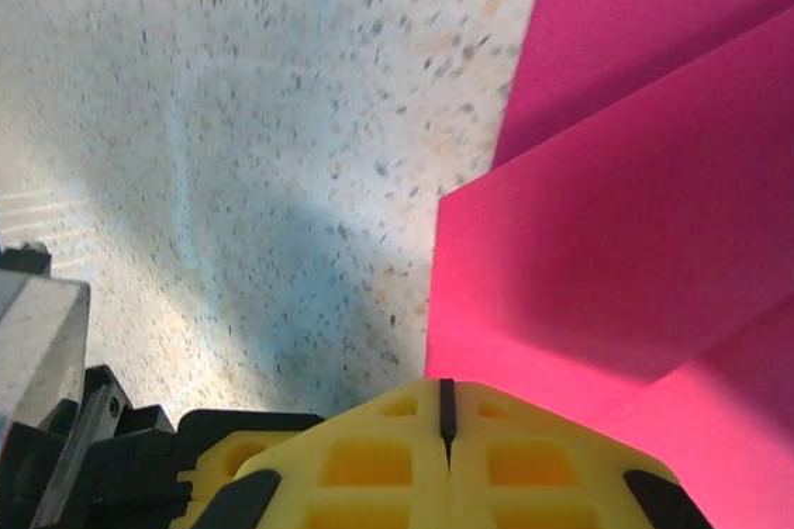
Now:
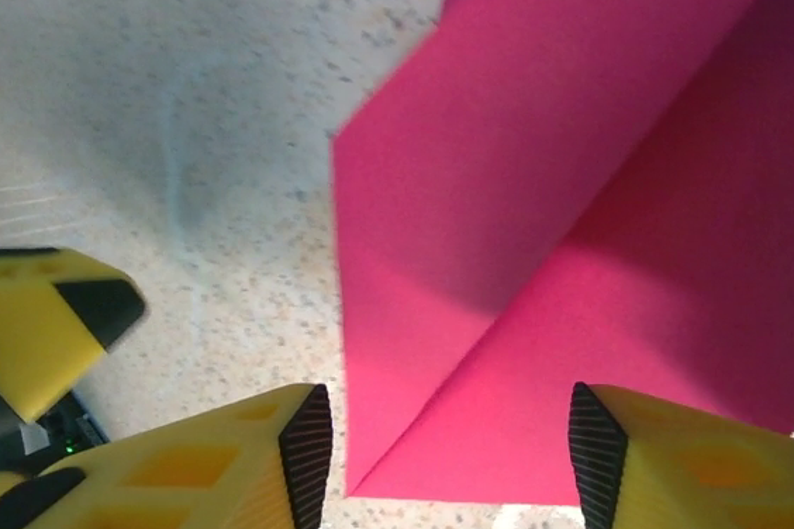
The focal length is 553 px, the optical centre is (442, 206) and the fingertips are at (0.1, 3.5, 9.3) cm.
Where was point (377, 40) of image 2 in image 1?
[441, 69]
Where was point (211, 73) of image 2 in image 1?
[241, 94]
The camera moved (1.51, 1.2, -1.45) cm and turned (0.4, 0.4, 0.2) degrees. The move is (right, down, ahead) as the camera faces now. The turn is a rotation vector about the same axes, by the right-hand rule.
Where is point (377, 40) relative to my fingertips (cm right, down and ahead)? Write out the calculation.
Same point in image 1: (441, 69)
Lens distortion: small
With the camera's turn undone = (441, 69) rotated by (-0.4, -0.4, -0.2) degrees = (437, 73)
Disparity in x = 437 - 377 = 60 px
Pixels from centre = 437 - 442 = -5 px
Depth = (focal length * move right - pixels from centre * move ahead) / disparity = (553 * 1.51 - (-5) * (-1.45)) / 60 = (835.03 - 7.25) / 60 = 827.78 / 60 = 13.8 cm
Right of the camera = (x - centre x) * depth / focal length = (377 - 442) * 13.8 / 553 = -1.6 cm
Down from the camera = (y - centre y) * depth / focal length = (40 - 206) * 13.8 / 553 = -4.1 cm
Offset = (right, down, depth) - fingertips = (-1.6, -4.1, 13.8) - (0.1, 3.5, 9.3) = (-1.7, -7.6, 4.5) cm
Would the fingertips close on that exact spot? no
